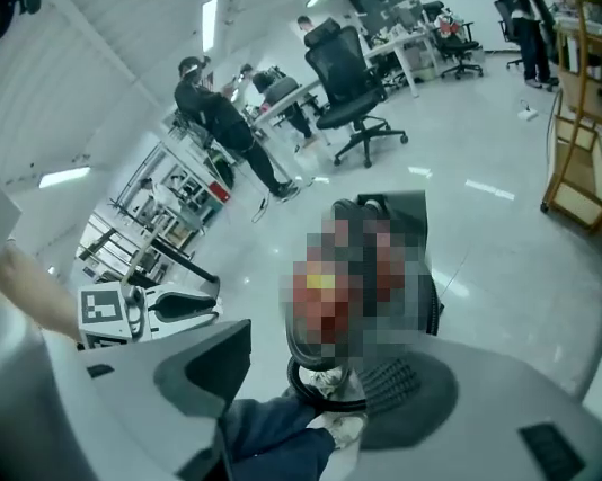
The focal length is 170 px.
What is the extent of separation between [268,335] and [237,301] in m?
0.47

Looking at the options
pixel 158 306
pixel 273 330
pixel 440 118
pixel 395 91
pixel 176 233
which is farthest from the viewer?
pixel 176 233

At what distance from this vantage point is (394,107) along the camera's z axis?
1653 mm

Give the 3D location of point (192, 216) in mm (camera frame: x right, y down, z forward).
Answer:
(-2085, -455, 2959)

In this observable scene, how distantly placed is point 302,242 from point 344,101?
130.8 cm

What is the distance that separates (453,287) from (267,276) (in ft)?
3.46

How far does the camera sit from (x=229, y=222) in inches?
97.26

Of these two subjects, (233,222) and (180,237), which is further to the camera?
(180,237)

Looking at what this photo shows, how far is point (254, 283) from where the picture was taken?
4.008 feet

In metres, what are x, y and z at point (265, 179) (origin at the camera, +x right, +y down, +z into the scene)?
(-0.341, -0.583, 1.573)

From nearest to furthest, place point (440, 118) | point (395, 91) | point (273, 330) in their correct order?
point (273, 330)
point (440, 118)
point (395, 91)

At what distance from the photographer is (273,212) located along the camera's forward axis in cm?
175.3

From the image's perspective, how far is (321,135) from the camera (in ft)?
6.46

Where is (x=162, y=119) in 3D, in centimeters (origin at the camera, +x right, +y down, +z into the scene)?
(-388.2, -338.7, 343.7)

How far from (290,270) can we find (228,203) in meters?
2.79

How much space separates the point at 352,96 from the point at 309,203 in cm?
104.4

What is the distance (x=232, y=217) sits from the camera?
251.2 cm

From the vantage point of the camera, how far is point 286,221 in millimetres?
1476

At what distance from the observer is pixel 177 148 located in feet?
10.04

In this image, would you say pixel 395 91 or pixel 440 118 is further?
pixel 395 91

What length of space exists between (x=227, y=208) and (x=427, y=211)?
3103 millimetres

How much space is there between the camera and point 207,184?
357.5 cm

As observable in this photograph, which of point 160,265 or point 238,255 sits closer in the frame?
point 238,255
